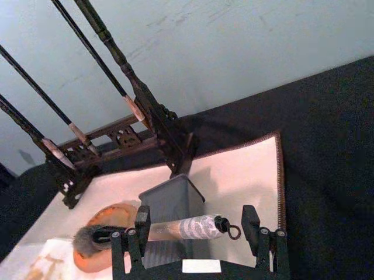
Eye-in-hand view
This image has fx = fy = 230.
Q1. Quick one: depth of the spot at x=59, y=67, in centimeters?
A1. 50.2 centimeters.

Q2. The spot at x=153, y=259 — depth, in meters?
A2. 0.196 meters.

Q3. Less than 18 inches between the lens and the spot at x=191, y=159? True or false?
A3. True.

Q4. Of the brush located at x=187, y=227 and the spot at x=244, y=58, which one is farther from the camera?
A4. The spot at x=244, y=58.

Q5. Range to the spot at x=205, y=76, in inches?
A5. 16.4 inches.

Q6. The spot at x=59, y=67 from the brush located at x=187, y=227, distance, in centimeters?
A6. 49.3 centimeters.

